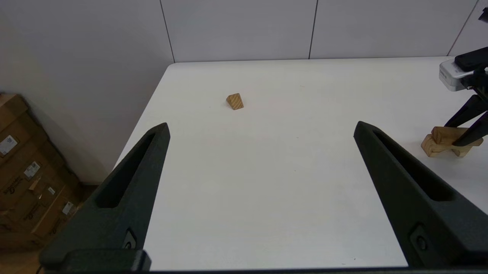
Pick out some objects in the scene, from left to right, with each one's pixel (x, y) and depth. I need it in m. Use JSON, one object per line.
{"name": "brown cardboard box", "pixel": [11, 168], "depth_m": 0.870}
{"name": "brown cardboard box", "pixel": [12, 106], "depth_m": 0.847}
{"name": "brown cardboard box", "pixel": [15, 241], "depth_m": 1.011}
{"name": "brown cardboard box", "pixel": [18, 133], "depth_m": 0.882}
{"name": "brown cardboard box", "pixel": [26, 214], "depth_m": 0.949}
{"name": "brown cardboard box", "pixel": [46, 161], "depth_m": 1.018}
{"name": "brown cardboard box", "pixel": [63, 207], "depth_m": 1.140}

